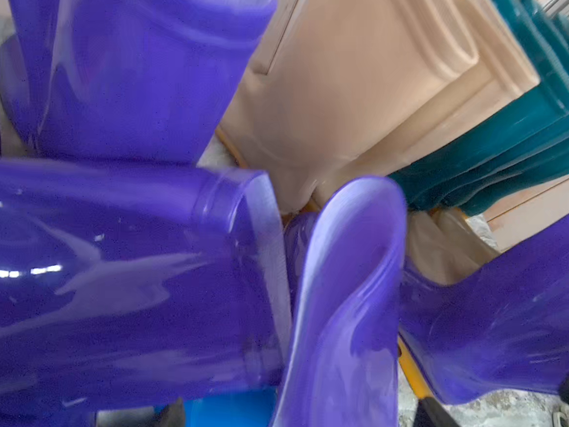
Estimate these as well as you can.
Q: Up or down from the gripper's aim in the wrist cam: how far to the beige shaft at column 378, row 45 (inches)? Round it. Digits only. Use signs: + is down.
A: -4
Q: Please say whether the beige shaft at column 378, row 45 lies to the right of the robot's hand.
A: Yes.
Q: How deep is the beige shaft at column 378, row 45 relative to the fingertips, in the gripper's pointing direction (inches)? Round it. Digits only.
A: 8
